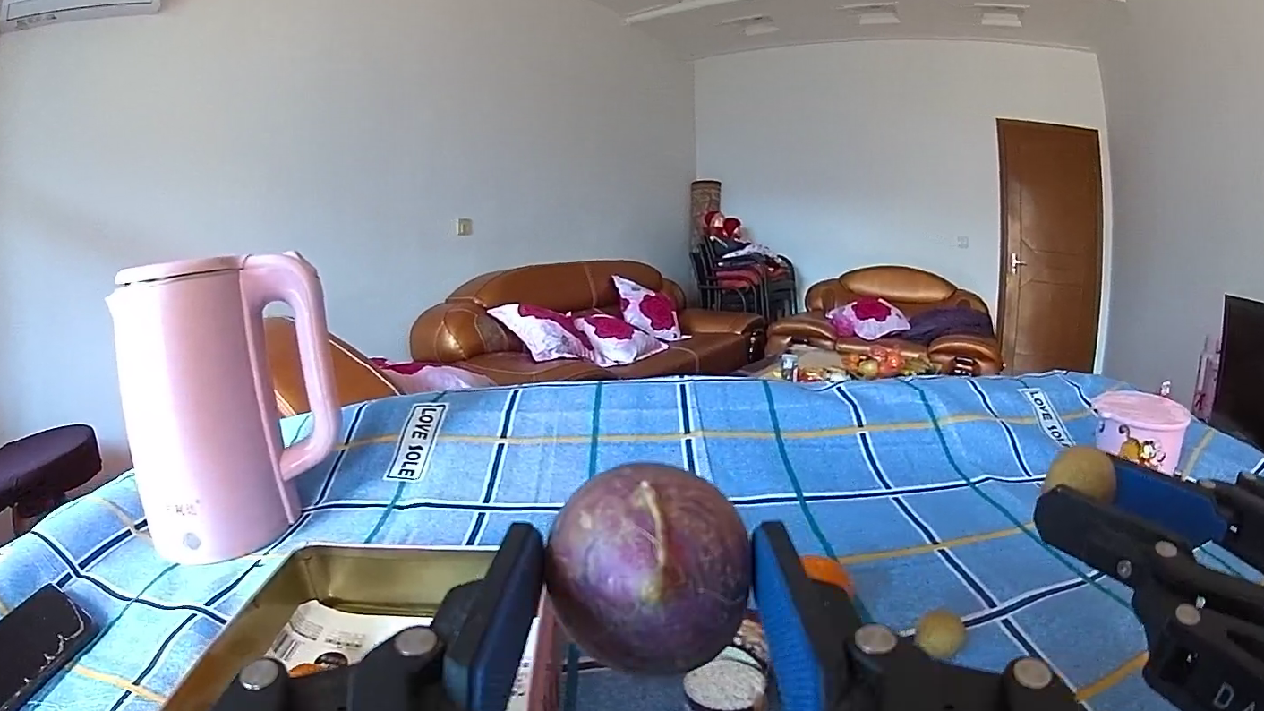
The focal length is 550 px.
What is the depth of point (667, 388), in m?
0.51
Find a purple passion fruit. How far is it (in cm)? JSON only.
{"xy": [649, 579], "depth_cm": 9.8}
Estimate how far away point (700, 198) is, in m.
4.56
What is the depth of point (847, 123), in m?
3.79
